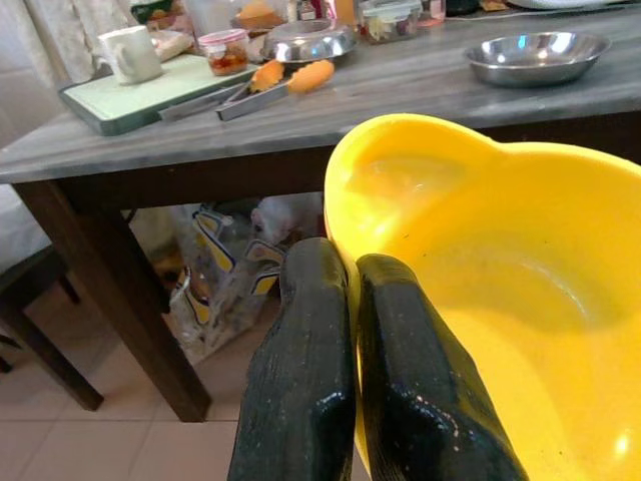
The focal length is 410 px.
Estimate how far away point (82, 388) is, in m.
1.035
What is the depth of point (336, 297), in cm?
7.1
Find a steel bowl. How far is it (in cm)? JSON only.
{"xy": [305, 40], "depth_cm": 66.2}
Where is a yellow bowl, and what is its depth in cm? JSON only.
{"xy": [517, 235], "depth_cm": 14.8}
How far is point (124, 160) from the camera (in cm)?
50.4
